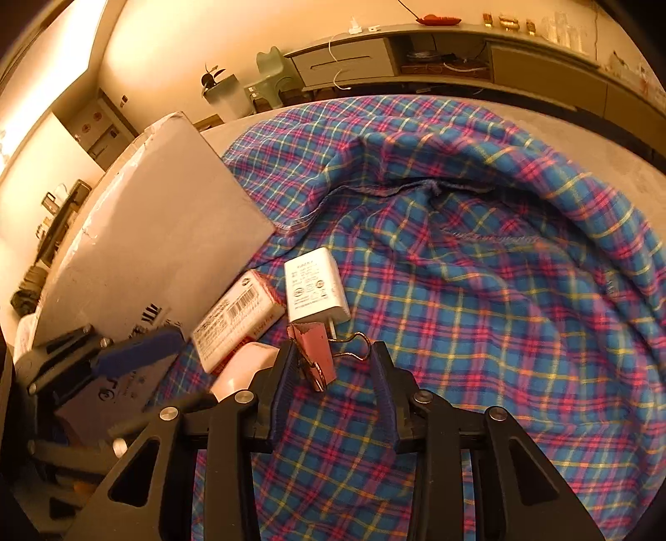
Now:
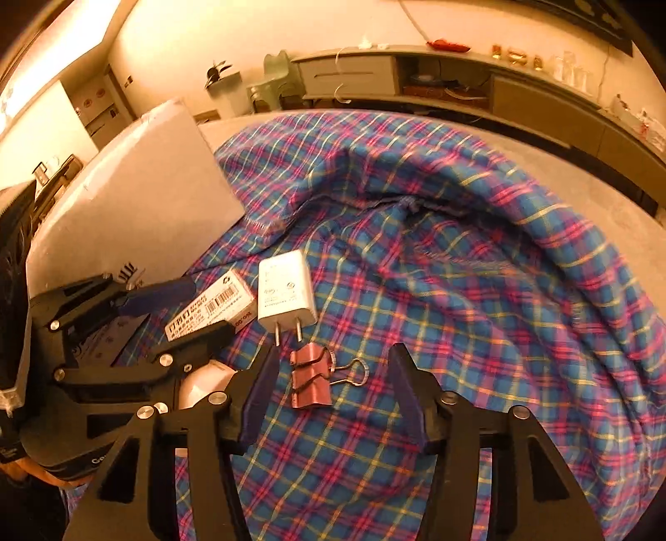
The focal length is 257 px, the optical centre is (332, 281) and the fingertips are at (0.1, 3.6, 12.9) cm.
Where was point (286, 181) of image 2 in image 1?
[300, 176]
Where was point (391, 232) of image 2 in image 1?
[417, 217]
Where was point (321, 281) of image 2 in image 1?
[350, 276]
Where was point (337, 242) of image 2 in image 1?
[362, 233]
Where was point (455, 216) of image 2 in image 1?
[478, 193]
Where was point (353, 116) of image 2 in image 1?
[358, 102]
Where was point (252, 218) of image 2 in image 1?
[271, 218]
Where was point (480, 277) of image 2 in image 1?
[512, 254]
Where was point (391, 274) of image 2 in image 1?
[422, 261]
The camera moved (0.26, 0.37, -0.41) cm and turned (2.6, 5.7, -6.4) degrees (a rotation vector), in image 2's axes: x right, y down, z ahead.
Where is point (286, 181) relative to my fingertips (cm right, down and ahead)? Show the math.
In image 1: (300, 176)
Lens distortion: small
Corrected for the turn = (300, 176) rotated by (-2.6, -5.7, 6.4) degrees = (286, 184)
Parallax in y = 184 - 181 = 3 px, too small to triangulate
Depth by eye ≈ 22.4 cm
Right of the camera ≈ -4.3 cm
Down from the camera ≈ -9.3 cm
Offset = (right, down, depth) - fingertips = (-4.3, -9.3, 22.4) - (0.1, 3.6, 12.9) = (-4.4, -12.9, 9.5) cm
Is that point where the fingertips would close? no
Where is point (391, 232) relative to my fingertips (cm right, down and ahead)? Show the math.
In image 1: (417, 217)
Lens distortion: small
Corrected for the turn = (417, 217) rotated by (-2.6, -5.7, 6.4) degrees = (395, 239)
Parallax in y = 239 - 232 = 7 px, too small to triangulate
Depth by eye ≈ 14.5 cm
Right of the camera ≈ 3.4 cm
Down from the camera ≈ -2.9 cm
Offset = (right, down, depth) - fingertips = (3.4, -2.9, 14.5) - (0.1, 3.6, 12.9) = (3.3, -6.5, 1.6) cm
Is that point where the fingertips would close? no
